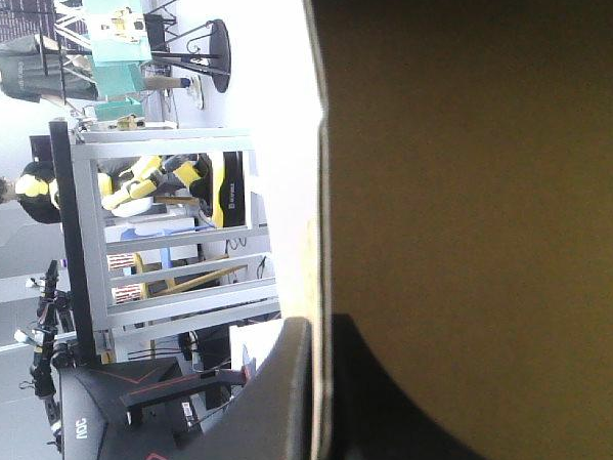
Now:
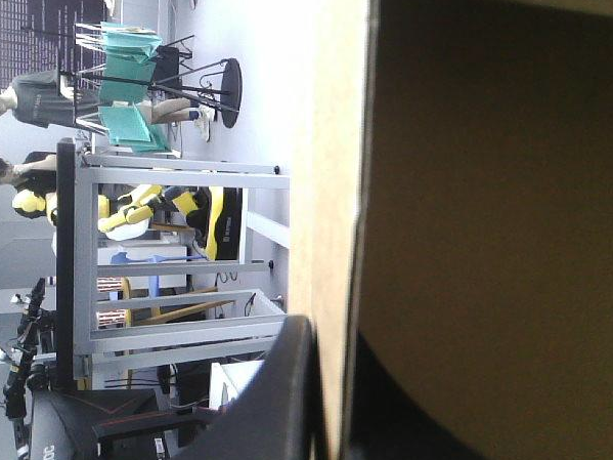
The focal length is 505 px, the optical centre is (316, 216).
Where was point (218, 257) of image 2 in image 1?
[225, 224]
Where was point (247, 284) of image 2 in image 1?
[256, 248]
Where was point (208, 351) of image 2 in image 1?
[225, 316]
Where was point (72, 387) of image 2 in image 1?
[96, 362]
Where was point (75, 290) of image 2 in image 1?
[86, 268]
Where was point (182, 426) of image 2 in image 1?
[208, 389]
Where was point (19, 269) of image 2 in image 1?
[31, 255]
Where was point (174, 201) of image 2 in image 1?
[175, 172]
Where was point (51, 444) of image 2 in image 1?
[82, 417]
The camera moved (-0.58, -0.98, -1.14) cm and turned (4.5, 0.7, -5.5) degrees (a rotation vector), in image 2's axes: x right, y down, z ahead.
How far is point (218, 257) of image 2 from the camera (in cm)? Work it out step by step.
In image 1: (225, 224)
Lens distortion: small
With the camera's turn undone = (225, 224) rotated by (-4.5, -0.7, 5.5) degrees = (216, 255)
Parallax in x = 216 − 218 = -2 px, too small to triangulate
Estimated depth ≈ 237.1 cm
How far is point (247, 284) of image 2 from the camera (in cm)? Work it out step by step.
In image 1: (256, 248)
Lens distortion: small
With the camera's turn undone = (256, 248) rotated by (-4.5, -0.7, 5.5) degrees = (245, 282)
Parallax in x = 245 − 247 = -2 px, too small to triangulate
Estimated depth ≈ 240.4 cm
